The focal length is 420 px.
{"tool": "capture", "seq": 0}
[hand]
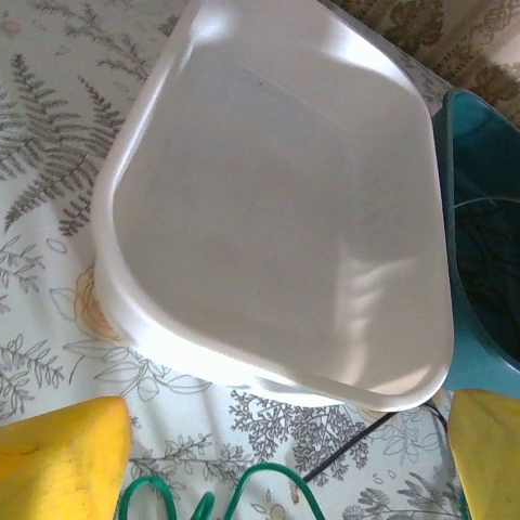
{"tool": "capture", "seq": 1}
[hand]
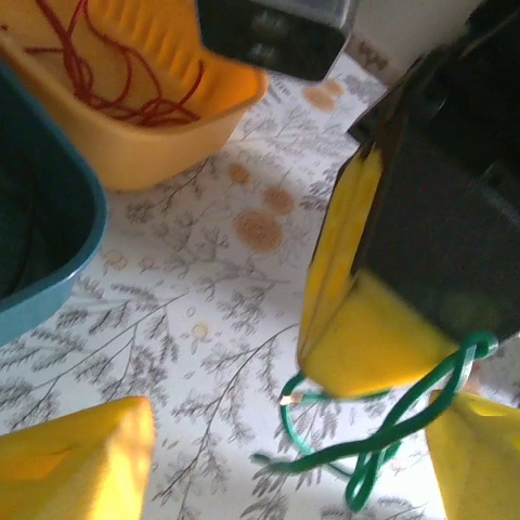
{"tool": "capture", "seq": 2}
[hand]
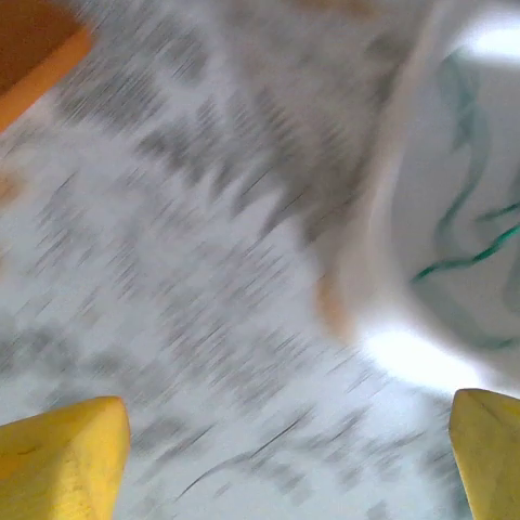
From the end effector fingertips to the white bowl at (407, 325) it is 120 millimeters.
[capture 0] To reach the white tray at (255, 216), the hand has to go left.
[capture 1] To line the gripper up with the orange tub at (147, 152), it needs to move 79 millimeters to the left.
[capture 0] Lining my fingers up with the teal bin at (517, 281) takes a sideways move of 200 millimeters to the right.
